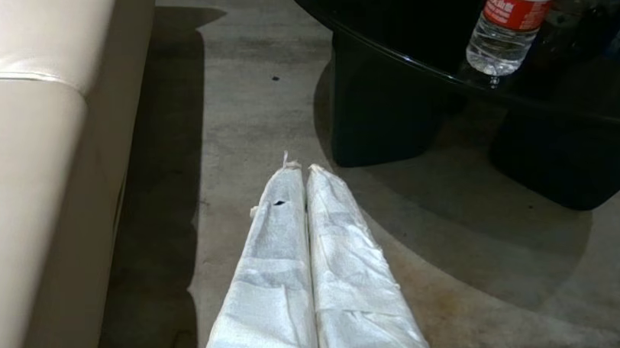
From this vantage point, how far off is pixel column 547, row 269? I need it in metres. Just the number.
0.983
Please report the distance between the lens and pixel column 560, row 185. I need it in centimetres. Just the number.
109.4
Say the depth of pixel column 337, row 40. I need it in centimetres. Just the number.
93.4
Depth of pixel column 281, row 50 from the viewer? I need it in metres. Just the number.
1.439
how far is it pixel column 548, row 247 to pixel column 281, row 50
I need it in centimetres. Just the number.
85.5
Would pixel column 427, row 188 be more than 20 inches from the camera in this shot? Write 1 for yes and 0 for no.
1
